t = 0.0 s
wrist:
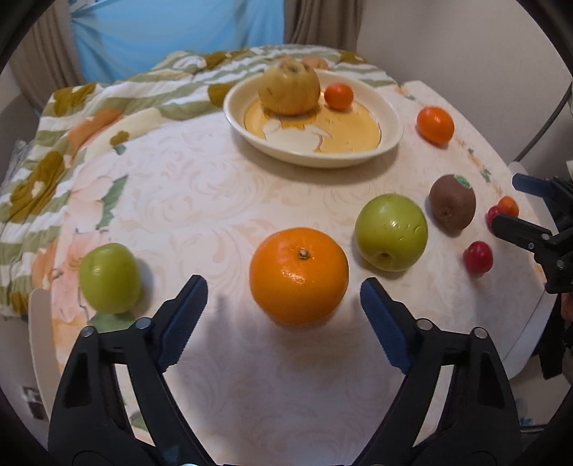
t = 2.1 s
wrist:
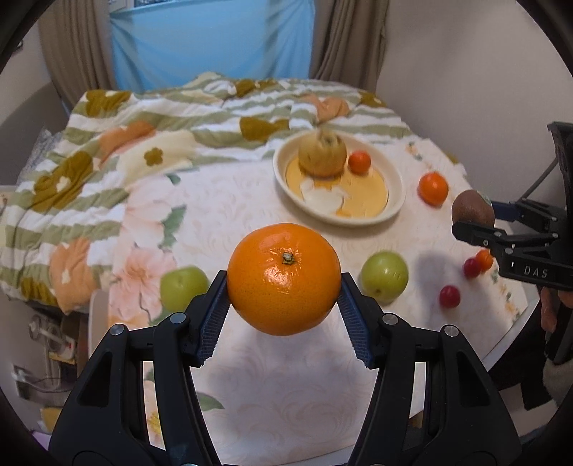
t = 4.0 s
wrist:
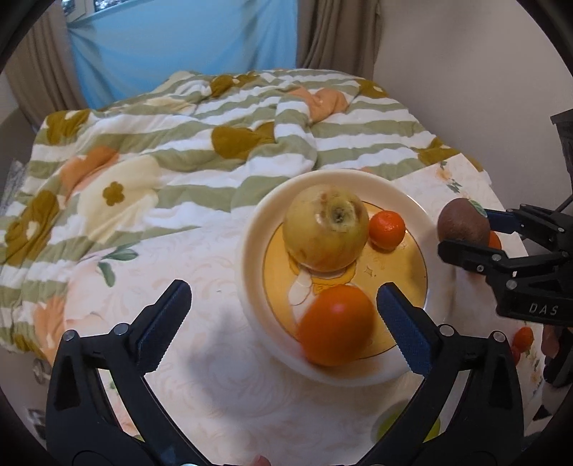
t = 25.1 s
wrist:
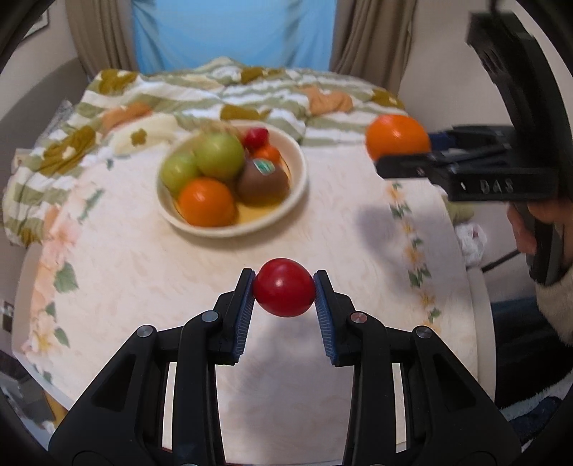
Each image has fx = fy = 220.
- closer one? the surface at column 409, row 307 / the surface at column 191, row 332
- Going with the surface at column 191, row 332.
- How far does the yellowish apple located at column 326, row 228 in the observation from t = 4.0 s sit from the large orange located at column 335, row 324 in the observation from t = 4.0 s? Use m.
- 0.065 meters
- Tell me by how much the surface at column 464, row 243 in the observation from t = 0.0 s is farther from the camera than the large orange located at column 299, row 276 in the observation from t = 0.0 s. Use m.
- by 0.059 meters
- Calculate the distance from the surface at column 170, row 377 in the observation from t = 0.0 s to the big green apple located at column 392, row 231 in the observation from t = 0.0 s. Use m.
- They're about 0.178 meters apart.
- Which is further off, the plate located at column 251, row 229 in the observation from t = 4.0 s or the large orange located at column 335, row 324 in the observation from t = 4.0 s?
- The plate lies farther out.
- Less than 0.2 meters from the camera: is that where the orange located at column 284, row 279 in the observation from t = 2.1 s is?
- yes
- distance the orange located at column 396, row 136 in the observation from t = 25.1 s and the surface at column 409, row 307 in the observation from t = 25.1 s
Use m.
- About 0.182 meters.
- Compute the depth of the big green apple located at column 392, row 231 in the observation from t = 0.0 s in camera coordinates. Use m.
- Estimated at 0.123 meters.
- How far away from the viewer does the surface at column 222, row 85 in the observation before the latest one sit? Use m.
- It's 0.786 meters away.
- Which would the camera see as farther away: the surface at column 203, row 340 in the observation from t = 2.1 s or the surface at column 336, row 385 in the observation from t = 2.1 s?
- The surface at column 336, row 385 in the observation from t = 2.1 s is further.
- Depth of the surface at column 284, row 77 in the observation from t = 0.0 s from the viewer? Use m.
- The camera is 0.198 meters from the surface at column 284, row 77 in the observation from t = 0.0 s.
